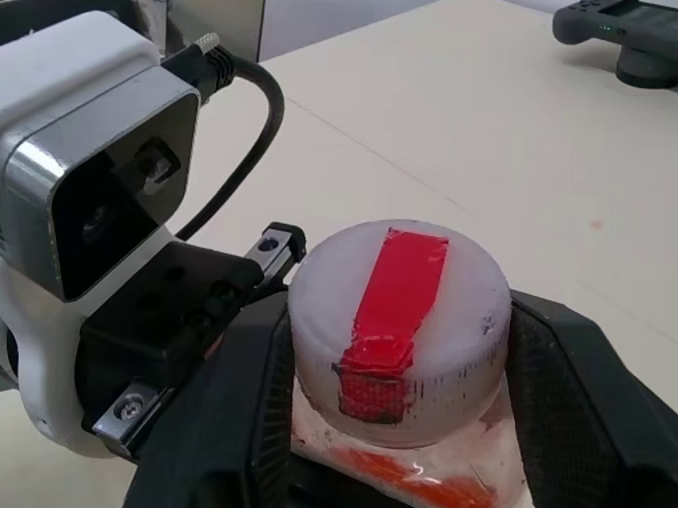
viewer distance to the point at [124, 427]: 11.1 centimetres
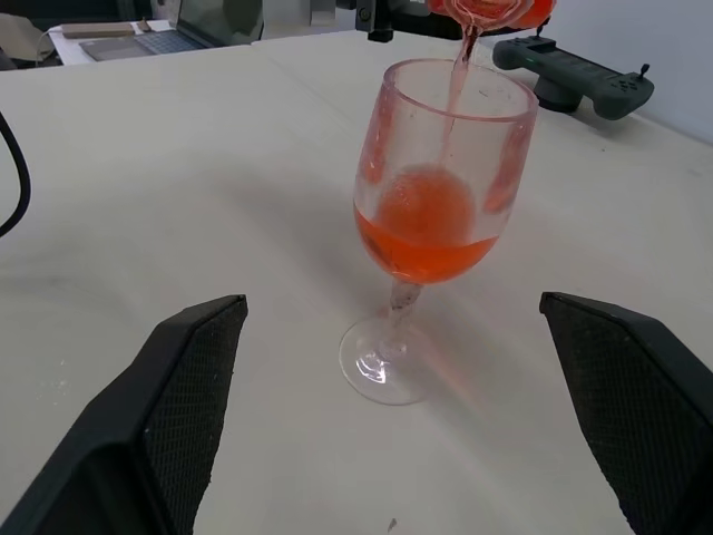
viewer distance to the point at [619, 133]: 57.0 centimetres
